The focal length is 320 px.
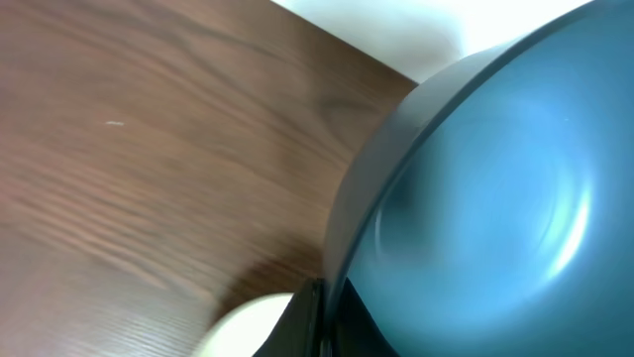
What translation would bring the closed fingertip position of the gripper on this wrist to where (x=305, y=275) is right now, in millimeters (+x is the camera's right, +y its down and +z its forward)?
(-15, 72, 261)

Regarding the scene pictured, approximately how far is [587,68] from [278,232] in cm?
29.7

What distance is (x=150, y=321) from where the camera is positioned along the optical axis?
30.6cm

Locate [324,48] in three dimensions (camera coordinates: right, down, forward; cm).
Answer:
(0.6, -16.8, 41.2)

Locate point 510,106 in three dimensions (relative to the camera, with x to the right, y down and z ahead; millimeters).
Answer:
(72, -27, 120)

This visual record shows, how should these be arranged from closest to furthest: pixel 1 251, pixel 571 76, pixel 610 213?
pixel 571 76 → pixel 610 213 → pixel 1 251

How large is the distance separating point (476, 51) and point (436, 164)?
0.988 feet

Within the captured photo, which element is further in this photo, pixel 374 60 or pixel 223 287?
pixel 374 60

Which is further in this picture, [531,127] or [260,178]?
[260,178]

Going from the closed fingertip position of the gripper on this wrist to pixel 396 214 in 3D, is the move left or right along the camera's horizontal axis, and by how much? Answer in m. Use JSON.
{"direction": "right", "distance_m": 0.032}

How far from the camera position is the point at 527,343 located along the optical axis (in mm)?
146

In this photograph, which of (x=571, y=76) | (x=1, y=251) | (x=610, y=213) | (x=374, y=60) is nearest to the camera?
(x=571, y=76)

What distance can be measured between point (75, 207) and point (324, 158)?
0.26 meters

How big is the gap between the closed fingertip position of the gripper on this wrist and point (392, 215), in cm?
5.0

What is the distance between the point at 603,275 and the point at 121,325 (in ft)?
1.19

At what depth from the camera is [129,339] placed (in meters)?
0.30

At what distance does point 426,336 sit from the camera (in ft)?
0.47

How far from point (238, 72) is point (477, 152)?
0.32 metres

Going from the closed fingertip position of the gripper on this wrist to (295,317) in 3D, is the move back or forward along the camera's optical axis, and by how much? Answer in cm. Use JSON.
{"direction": "back", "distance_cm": 2.6}

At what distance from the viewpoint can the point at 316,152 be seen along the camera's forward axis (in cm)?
38.5

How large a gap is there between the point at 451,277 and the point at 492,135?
0.214 feet

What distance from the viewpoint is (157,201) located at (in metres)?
0.33

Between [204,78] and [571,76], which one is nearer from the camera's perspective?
[571,76]

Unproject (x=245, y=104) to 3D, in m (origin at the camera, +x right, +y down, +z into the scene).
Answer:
(-0.086, -0.086, 0.370)

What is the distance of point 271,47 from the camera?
15.43 inches

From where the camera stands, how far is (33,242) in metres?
0.29

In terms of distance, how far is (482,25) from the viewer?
329 mm
